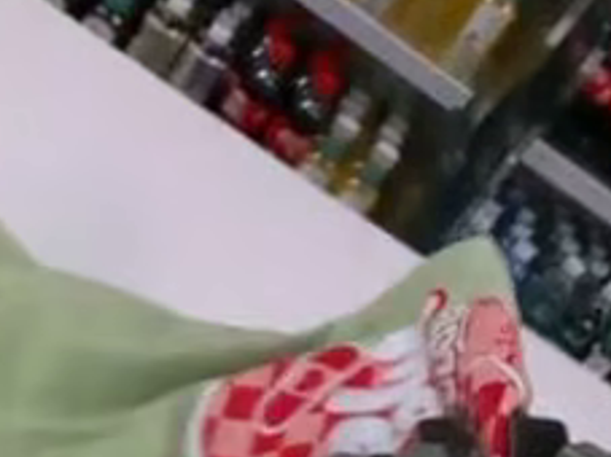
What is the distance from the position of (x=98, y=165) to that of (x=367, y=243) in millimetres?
173

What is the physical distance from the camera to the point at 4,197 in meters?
0.395

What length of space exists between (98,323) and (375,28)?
3.075 ft

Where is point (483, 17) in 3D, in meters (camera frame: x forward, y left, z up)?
(1.221, -0.250, 0.296)

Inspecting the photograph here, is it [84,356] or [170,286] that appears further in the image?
[170,286]

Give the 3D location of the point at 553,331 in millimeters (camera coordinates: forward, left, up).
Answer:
(1401, -402, -168)

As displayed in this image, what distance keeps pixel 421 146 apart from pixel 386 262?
78.6 cm

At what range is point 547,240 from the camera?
4.693 ft

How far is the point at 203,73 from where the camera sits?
1.290 meters

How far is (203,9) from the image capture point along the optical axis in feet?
4.349

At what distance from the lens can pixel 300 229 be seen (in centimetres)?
51.5

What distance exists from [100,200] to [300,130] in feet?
2.950

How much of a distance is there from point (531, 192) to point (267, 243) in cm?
112.8

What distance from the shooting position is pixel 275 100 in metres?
1.301

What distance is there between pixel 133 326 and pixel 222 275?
0.302ft

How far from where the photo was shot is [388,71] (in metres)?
1.455

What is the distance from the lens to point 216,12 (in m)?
1.353

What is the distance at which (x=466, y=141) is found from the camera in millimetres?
1199

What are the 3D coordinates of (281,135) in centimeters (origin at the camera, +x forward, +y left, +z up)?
(131.4, 3.1, 13.5)
